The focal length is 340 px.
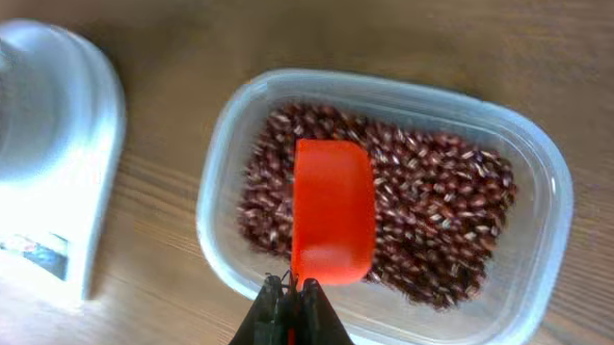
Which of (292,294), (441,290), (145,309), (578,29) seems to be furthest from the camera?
(145,309)

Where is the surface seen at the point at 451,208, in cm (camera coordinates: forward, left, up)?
(16.8, -7.1, -1.8)

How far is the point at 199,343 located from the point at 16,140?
19.2 centimetres

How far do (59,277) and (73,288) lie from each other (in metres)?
0.01

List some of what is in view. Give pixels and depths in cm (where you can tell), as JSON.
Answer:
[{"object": "orange-red scoop", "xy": [330, 213], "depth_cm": 10.8}, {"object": "clear rounded-rectangle tub", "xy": [384, 86]}]

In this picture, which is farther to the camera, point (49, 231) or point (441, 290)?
point (49, 231)

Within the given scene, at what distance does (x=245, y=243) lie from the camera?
0.18 meters

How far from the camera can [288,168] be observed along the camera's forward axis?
183 mm

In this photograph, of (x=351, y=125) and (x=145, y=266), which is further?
(x=145, y=266)

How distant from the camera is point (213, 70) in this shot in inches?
10.26

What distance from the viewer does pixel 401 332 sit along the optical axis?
15.5 cm

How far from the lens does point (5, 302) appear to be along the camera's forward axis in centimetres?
31.4

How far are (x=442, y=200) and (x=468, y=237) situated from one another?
0.02m

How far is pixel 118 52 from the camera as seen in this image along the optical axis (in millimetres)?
286

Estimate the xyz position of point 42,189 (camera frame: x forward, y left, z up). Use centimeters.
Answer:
(26.1, 21.2, -1.4)

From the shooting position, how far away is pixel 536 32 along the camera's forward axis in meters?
0.20

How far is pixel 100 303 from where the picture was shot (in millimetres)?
283

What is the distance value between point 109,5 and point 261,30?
0.15 metres
